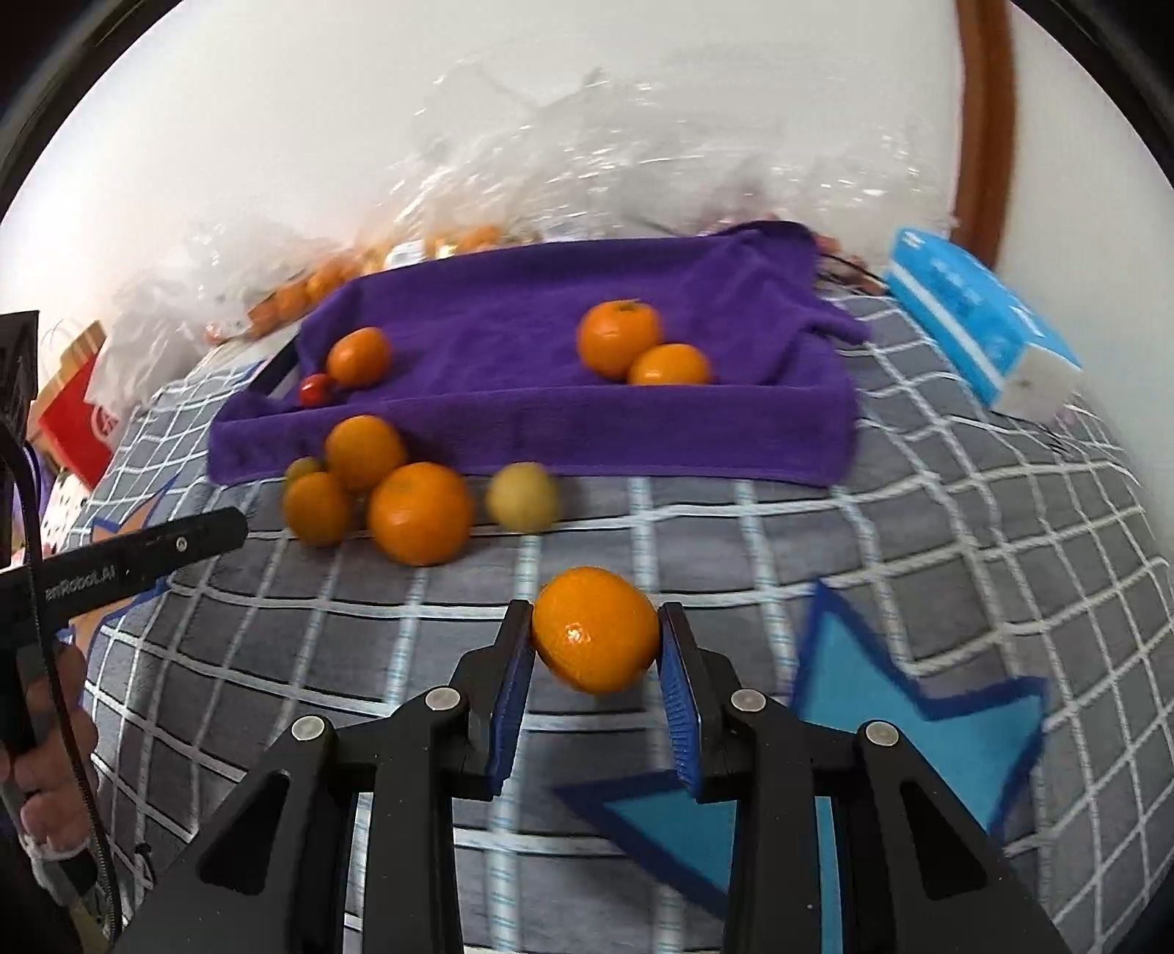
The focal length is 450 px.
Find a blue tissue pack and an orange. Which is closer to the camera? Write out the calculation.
Blue tissue pack: at (963, 323), depth ≈ 19.6 cm
Orange: at (596, 634), depth ≈ 9.8 cm
Compare the depths: 9.8 < 19.6
Answer: orange
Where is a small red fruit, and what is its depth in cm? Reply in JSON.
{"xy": [315, 392], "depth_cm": 22.7}
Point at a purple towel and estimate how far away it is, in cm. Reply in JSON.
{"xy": [768, 419], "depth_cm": 16.2}
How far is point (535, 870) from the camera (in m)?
0.09
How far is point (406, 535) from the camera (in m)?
0.15
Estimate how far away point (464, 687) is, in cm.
8.1
